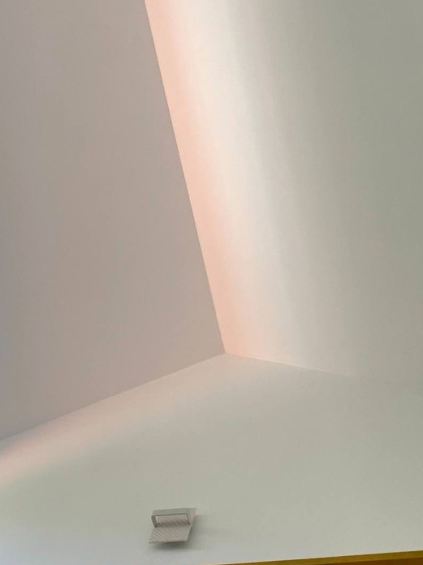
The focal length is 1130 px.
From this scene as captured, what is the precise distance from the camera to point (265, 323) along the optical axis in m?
5.23

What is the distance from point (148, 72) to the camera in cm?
500

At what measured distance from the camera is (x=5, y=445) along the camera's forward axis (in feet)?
16.7

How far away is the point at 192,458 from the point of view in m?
4.57

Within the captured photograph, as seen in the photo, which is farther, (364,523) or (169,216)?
(169,216)

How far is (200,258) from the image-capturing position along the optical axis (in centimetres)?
531

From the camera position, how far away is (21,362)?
201 inches

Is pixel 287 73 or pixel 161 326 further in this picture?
pixel 161 326

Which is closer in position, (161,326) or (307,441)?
(307,441)

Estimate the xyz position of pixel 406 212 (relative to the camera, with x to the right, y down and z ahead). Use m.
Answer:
(0.71, -0.26, 4.22)

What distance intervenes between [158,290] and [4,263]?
75cm

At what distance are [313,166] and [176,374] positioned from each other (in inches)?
53.8

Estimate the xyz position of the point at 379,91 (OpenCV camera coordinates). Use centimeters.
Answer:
(60, -68, 407)

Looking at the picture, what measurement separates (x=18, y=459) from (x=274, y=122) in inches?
70.9

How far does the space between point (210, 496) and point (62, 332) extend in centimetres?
123

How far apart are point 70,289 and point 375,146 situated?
5.31 feet

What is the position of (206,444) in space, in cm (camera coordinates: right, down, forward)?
(-2, 64, 466)

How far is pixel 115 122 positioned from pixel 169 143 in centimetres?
28

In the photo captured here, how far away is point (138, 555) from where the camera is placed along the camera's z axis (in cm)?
392

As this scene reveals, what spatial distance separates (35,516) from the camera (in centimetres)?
435

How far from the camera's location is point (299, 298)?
495 cm
